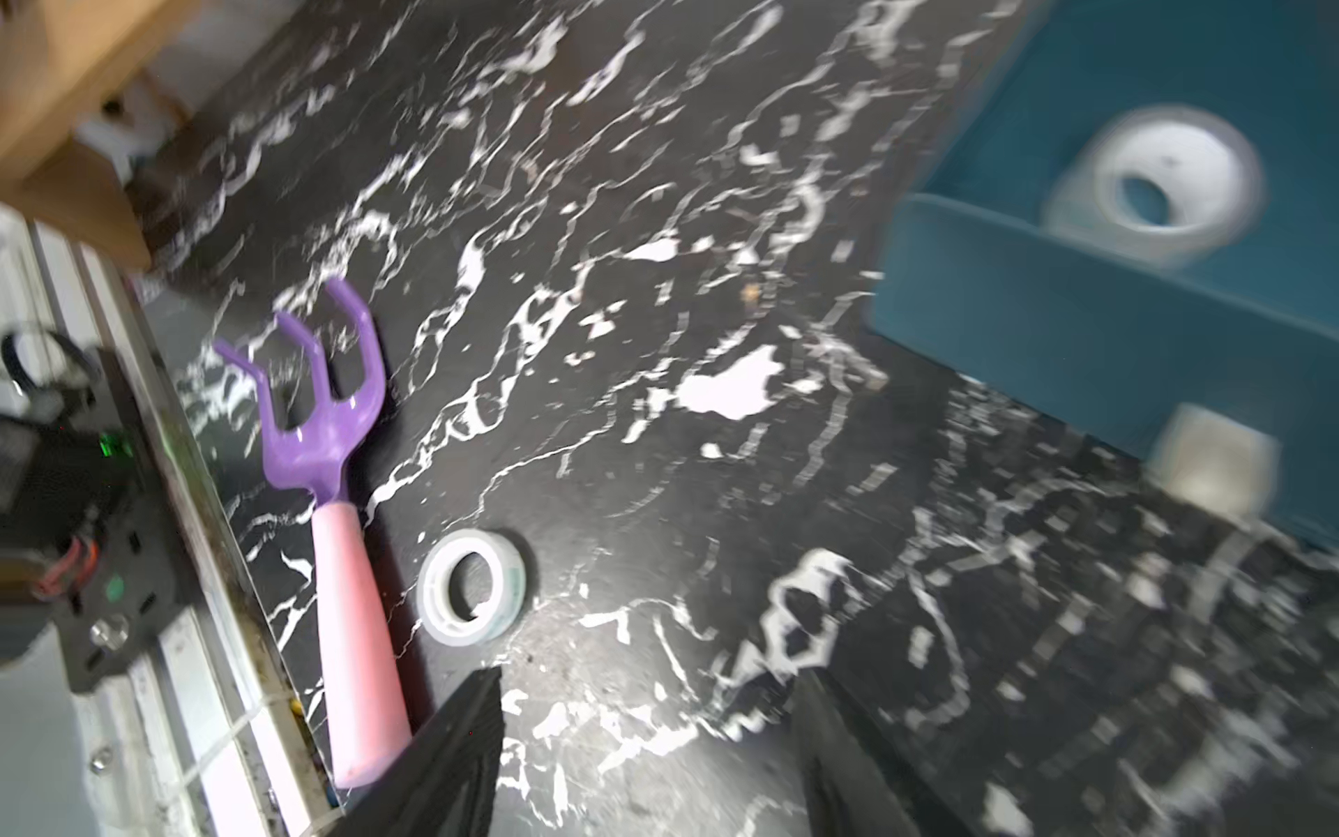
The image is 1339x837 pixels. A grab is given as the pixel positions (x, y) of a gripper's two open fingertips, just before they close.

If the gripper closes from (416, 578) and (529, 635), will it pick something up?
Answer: Yes

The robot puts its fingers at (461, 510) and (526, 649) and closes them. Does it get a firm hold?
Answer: Yes

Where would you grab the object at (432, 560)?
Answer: [[468, 677], [485, 505]]

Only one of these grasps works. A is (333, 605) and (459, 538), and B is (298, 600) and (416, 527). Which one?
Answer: B

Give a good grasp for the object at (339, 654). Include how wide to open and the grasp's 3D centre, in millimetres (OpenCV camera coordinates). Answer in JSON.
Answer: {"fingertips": [[308, 529], [379, 483]], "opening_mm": 40, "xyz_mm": [-141, 35, 216]}

